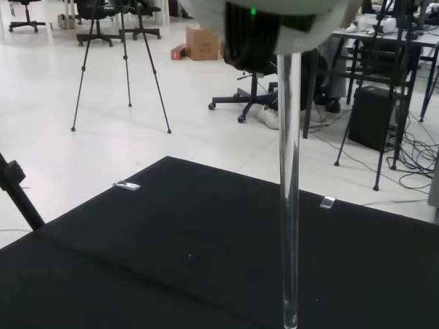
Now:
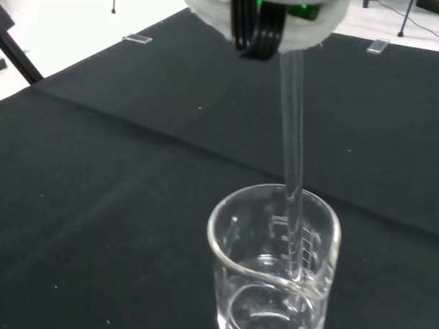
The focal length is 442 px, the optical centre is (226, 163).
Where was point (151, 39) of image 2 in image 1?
[139, 186]
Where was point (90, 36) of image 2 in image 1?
[48, 152]
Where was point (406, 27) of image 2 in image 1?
[341, 158]
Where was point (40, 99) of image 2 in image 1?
[45, 245]
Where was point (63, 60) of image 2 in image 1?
hidden
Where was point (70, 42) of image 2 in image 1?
[27, 157]
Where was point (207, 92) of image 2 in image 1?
[193, 241]
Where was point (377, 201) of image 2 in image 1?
out of view
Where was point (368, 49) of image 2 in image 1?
[320, 205]
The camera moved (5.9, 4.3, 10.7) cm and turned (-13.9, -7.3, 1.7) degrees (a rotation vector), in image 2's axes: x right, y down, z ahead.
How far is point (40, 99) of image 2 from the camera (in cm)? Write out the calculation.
In image 1: (45, 245)
Lens distortion: small
Without the rotation = (45, 245) rotated by (13.9, 7.3, -1.7) degrees = (111, 140)
Shift in x = 111 - 40 = 71 px
Pixels from centre = 111 - 226 = -115 px
Depth = (focal length * move right - pixels from centre * move ahead) / shift = (442 * 5.9 - (-115) * 10.7) / 71 = (2607.8 - (-1230.5)) / 71 = 3838.3 / 71 = 54.1 cm
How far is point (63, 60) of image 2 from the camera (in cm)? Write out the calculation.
In image 1: hidden, so can't triangulate
Estimated depth ~ 241.7 cm
